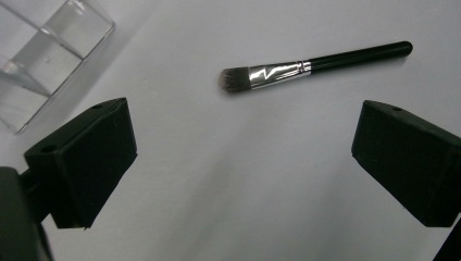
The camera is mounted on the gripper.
How far from the camera would you say the thin dark brush located at <234, 77> is?
Answer:
7.3 in
the thin dark brush located at <234, 77> how wide
Answer:
0.9 in
Estimate the physical length of the silver ferrule located at <268, 74> from the picture.
Answer:
1.8 in
